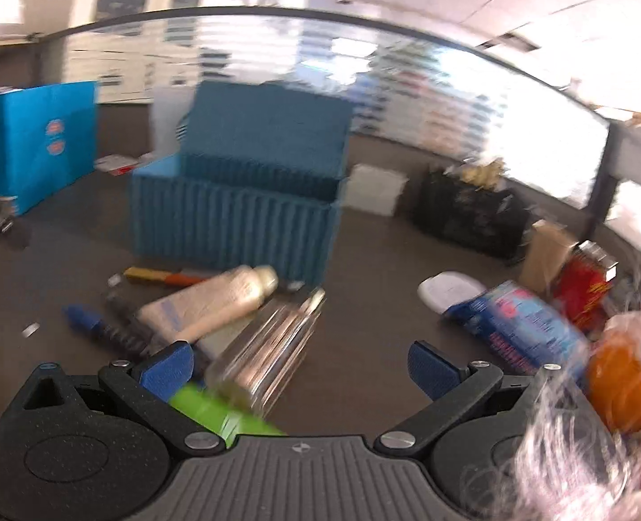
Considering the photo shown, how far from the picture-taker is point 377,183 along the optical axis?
1.873ft

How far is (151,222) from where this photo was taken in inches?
12.54

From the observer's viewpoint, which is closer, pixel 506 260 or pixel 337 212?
pixel 337 212

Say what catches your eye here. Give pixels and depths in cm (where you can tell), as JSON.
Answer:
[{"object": "black basket", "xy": [472, 213], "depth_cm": 51.6}, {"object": "beige tube", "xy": [213, 302], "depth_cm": 25.3}, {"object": "blue gift bag", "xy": [21, 142]}, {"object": "clear glass bottle", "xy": [266, 352]}]

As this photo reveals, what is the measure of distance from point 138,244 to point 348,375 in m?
0.260

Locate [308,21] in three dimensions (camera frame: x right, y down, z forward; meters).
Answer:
(-0.015, -0.441, 0.502)

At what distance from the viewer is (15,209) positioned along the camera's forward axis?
0.334 metres

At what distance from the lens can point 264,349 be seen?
0.686ft

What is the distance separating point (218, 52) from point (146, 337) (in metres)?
0.571

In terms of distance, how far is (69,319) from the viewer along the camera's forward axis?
0.223 metres

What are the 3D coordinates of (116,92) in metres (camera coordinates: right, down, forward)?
(-0.469, -0.399, 0.603)

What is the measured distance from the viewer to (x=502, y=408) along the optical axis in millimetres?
78

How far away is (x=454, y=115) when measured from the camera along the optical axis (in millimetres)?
545

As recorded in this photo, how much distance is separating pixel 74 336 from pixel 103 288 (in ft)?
0.231

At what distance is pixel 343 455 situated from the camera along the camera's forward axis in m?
0.052

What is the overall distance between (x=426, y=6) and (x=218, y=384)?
16.579 feet

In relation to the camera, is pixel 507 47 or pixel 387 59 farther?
pixel 507 47

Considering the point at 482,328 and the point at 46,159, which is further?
the point at 46,159
